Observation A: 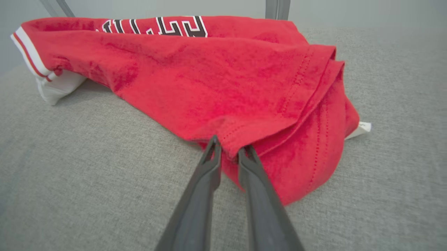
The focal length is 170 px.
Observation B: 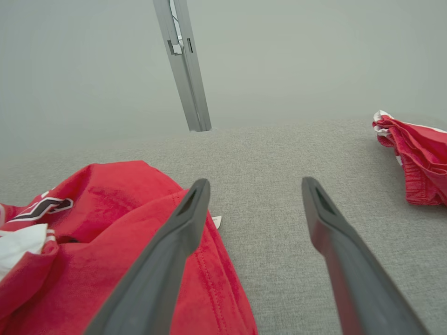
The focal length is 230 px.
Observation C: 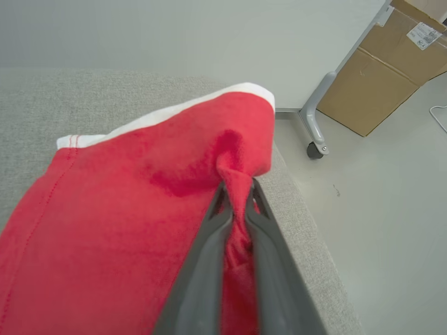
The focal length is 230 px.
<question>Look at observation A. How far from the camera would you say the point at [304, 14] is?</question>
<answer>approximately 525 mm</answer>
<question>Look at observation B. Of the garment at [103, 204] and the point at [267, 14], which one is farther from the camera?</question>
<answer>the point at [267, 14]</answer>
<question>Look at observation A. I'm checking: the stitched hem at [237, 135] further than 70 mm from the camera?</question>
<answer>yes</answer>
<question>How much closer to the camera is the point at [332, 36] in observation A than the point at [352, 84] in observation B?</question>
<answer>392 mm</answer>
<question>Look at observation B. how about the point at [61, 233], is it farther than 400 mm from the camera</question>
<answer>no</answer>
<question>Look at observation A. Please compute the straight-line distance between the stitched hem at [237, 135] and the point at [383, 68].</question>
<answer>approximately 201 mm</answer>
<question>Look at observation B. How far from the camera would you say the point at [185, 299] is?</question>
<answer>approximately 163 mm</answer>
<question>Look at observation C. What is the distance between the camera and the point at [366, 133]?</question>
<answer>approximately 815 mm</answer>
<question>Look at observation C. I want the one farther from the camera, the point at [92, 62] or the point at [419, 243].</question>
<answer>the point at [419, 243]</answer>
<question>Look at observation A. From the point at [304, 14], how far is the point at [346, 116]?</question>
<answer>approximately 556 mm</answer>
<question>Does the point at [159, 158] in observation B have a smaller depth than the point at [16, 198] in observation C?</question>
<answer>no</answer>
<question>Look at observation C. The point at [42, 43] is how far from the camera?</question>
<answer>approximately 392 mm</answer>
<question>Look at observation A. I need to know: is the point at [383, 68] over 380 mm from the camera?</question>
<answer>no</answer>
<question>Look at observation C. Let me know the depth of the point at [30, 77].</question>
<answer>approximately 234 mm</answer>
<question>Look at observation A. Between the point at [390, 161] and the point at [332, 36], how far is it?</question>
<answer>approximately 193 mm</answer>
